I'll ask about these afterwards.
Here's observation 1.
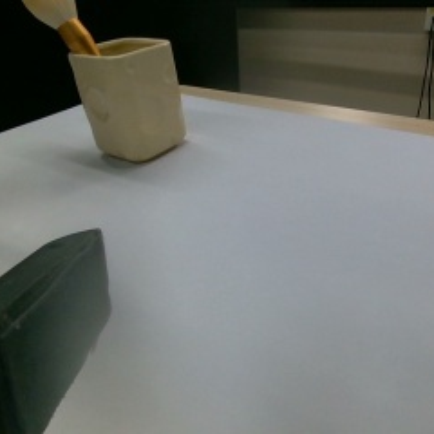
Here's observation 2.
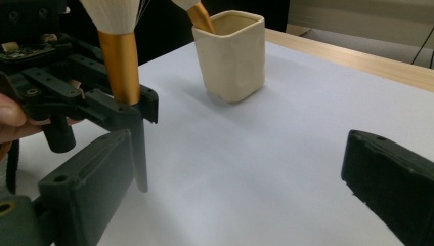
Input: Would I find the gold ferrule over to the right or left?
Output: left
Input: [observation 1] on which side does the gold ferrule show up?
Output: left
